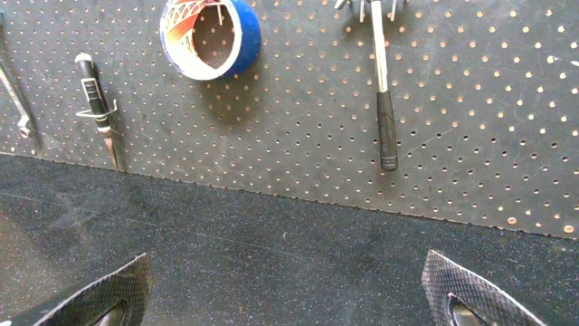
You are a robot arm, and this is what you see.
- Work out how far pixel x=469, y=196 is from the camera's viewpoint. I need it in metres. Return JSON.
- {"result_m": 0.328}
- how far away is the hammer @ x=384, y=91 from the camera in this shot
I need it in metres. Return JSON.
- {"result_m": 0.305}
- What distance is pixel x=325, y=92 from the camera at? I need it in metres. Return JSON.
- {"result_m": 0.329}
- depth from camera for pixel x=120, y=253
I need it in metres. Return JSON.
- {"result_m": 0.321}
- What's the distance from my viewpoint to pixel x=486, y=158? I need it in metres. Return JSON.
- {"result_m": 0.306}
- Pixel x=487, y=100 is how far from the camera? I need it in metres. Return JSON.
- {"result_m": 0.285}
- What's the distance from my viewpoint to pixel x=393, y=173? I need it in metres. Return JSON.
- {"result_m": 0.343}
